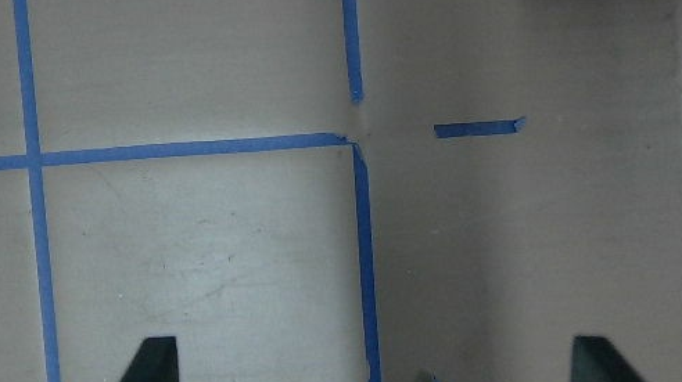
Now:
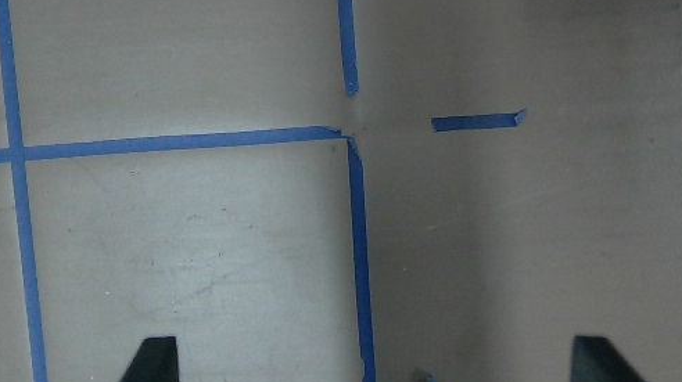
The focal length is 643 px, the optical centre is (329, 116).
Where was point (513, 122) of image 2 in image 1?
[513, 129]
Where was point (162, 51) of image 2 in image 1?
[175, 61]
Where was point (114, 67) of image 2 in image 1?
[128, 76]
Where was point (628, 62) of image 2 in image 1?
[624, 71]
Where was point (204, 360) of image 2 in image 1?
[213, 362]
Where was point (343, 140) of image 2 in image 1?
[348, 146]
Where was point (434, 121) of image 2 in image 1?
[436, 127]
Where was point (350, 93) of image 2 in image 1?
[355, 101]
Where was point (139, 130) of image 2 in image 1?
[152, 137]
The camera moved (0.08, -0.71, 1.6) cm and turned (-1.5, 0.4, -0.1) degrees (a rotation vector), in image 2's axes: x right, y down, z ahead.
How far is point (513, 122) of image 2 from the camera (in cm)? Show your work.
Match in image 1: (513, 129)
Lens distortion: small
Without the rotation = (513, 129) rotated by (1.5, -0.4, 0.1) degrees = (508, 112)
Parallax in y = 112 - 122 = -10 px
Pixels from centre = 112 - 116 = -4 px
Depth = (focal length * move down - pixels from centre * move ahead) / parallax = (643 * (-0.71) - (-4) * 1.6) / (-10) = (-456.53 - (-6.4)) / (-10) = -450.13 / (-10) = 45.0 cm
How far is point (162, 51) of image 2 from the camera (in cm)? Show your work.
Match in image 1: (175, 61)
Lens distortion: small
Without the rotation = (175, 61) rotated by (1.5, -0.4, 0.1) degrees = (170, 44)
Parallax in x = 170 - 162 = 8 px, too small to triangulate
Depth by eye ~ 45.4 cm
